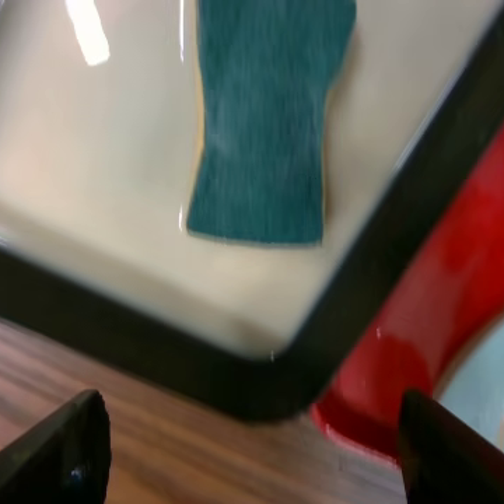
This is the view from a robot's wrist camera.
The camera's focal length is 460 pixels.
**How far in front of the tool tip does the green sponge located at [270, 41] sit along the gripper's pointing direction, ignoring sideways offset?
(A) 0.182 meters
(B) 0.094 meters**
(B)

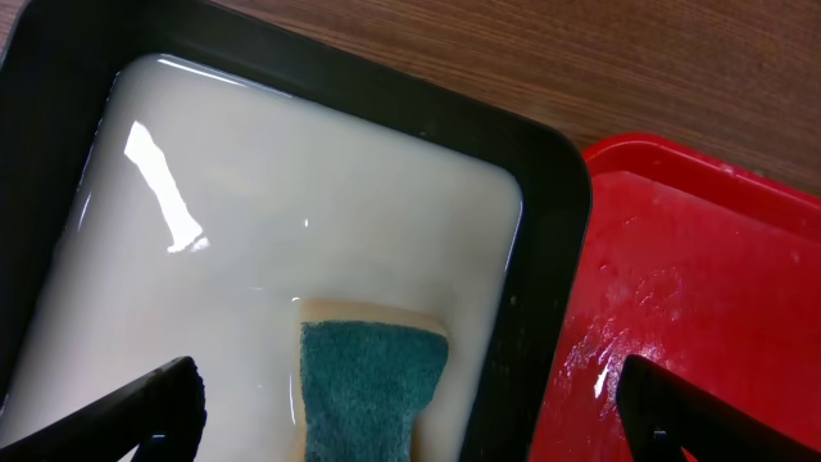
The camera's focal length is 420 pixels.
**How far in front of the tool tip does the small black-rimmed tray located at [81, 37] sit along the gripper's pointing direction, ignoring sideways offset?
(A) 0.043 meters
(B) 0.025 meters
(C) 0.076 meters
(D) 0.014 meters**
(C)

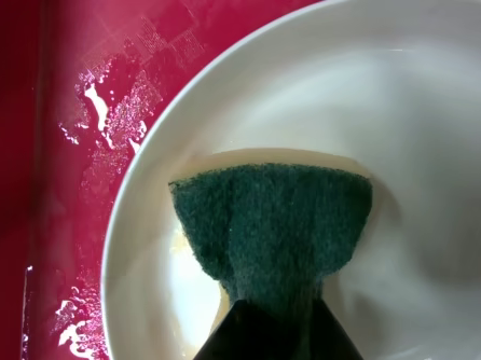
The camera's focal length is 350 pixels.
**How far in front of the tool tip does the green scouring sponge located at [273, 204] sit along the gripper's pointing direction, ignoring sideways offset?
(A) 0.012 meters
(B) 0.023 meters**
(A)

